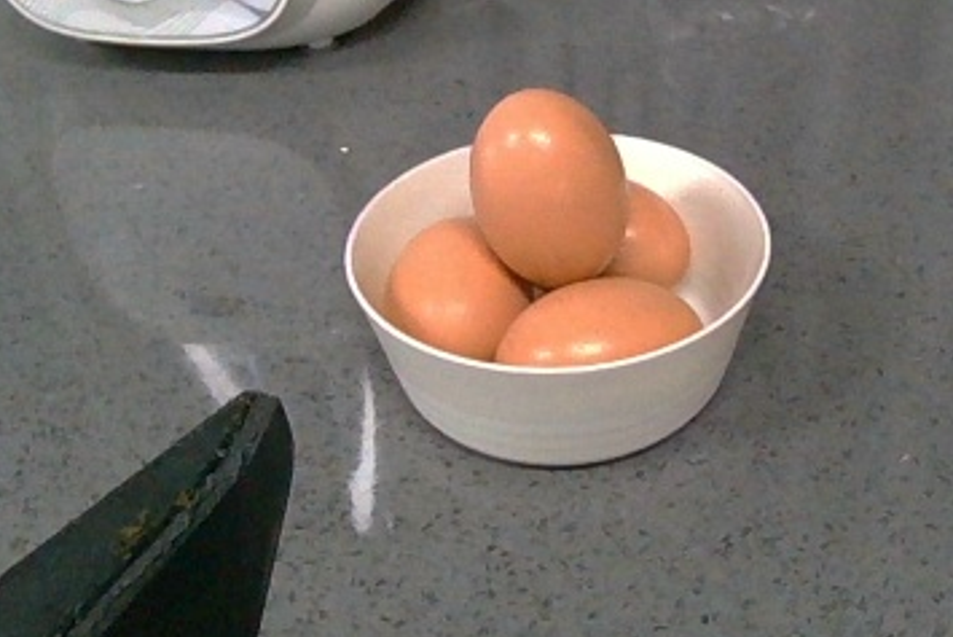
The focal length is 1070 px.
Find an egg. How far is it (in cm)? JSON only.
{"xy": [546, 162], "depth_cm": 28.0}
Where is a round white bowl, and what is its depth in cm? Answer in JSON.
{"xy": [610, 409], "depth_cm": 27.2}
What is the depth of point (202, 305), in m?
0.354
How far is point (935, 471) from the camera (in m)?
0.288
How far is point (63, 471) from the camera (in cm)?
29.1
